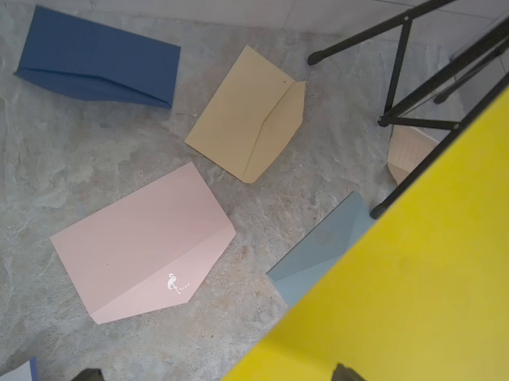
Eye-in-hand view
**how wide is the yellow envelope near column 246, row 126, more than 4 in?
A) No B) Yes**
B

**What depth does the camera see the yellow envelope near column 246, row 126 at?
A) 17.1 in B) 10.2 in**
A

